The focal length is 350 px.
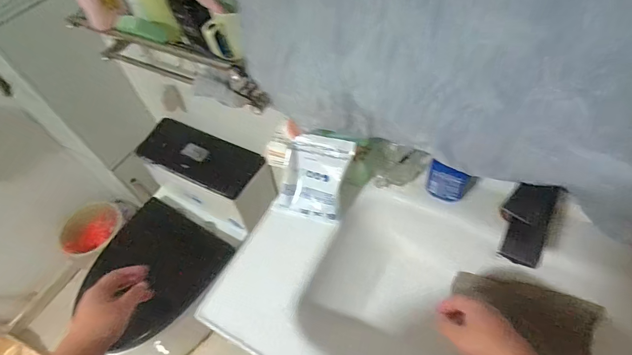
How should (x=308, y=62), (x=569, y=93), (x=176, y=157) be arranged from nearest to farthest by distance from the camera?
(x=569, y=93) → (x=308, y=62) → (x=176, y=157)

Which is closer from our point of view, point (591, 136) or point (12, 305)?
point (591, 136)

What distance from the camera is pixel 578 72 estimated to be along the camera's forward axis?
0.29 meters

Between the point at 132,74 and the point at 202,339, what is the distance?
39.73 inches

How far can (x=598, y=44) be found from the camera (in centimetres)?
26.2

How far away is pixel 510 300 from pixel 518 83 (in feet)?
1.56

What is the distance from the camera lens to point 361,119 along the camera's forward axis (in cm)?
51.8

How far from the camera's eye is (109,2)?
0.66 meters

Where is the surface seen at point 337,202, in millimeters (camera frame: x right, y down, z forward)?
(38, 44, 604)

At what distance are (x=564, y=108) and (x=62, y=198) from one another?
5.338 feet

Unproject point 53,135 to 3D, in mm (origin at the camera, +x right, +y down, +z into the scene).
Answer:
(-889, -142, 1172)

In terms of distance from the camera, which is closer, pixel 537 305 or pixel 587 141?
pixel 587 141

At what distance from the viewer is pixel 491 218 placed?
2.085ft

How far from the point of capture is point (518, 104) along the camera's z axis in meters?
0.34

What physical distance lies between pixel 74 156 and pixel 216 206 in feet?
2.04

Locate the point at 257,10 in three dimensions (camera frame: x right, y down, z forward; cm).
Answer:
(-7.2, -20.4, 42.3)

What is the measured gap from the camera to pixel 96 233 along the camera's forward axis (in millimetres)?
1497

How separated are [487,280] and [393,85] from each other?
44.4cm

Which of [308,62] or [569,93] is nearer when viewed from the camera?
[569,93]

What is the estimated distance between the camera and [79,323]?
46.0 centimetres

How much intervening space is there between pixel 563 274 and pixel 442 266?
19.7 cm

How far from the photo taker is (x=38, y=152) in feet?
3.87

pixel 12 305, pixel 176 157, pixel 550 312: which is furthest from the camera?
pixel 12 305
